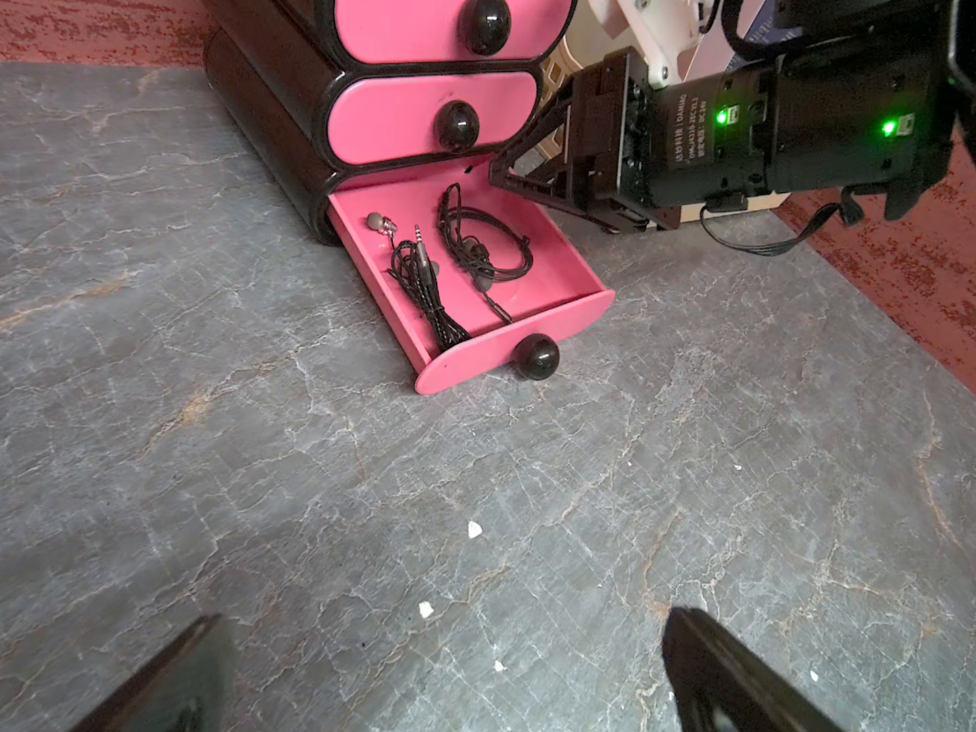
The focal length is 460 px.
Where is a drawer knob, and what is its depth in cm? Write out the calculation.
Location: (484, 14)
Opposite edges: (459, 22), (510, 22)
Size in pixels = 510 − 459 = 51 px
Physical size ≈ 3.0 cm
Depth = focal length × physical size ÷ size in pixels = 460 × 3.0 ÷ 51 = 27.1 cm
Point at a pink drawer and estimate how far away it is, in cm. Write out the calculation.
Location: (385, 110)
Opposite edges: (427, 75), (438, 152)
Size in pixels = √((438 − 427)² + (152 − 75)²) = 78 px
Physical size ≈ 5.0 cm
Depth = focal length × physical size ÷ size in pixels = 460 × 5.0 ÷ 78 = 29.5 cm
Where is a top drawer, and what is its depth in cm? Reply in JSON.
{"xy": [381, 19], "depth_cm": 24.3}
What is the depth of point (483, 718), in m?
0.21
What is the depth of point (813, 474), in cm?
36.1
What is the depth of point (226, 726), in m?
0.19
